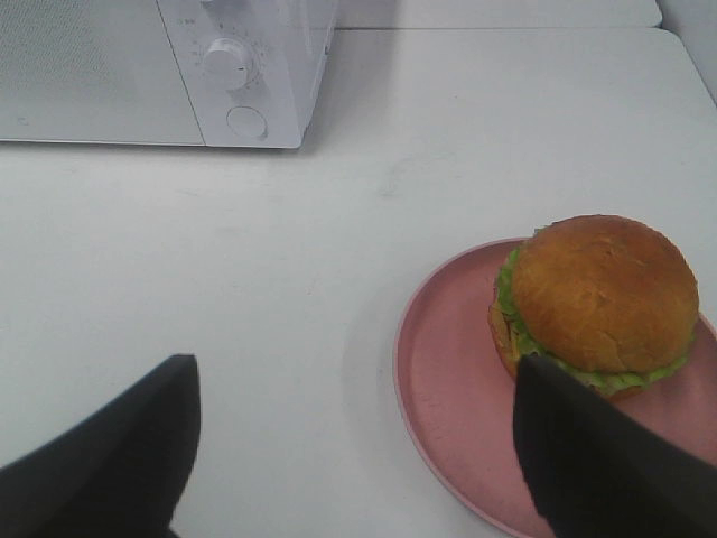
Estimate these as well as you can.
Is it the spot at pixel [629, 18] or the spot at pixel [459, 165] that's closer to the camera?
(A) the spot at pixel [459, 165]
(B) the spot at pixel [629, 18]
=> (A)
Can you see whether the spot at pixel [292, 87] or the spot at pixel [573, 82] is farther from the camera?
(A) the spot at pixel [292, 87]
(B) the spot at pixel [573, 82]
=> (B)
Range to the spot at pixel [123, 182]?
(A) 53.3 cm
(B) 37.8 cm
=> (A)
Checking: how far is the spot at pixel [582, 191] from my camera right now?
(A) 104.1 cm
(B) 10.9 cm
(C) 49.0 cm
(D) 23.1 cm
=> (C)
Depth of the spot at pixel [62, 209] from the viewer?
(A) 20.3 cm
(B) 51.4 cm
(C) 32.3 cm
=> (B)
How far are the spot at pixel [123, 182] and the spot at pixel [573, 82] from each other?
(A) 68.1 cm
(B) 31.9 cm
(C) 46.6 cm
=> (C)
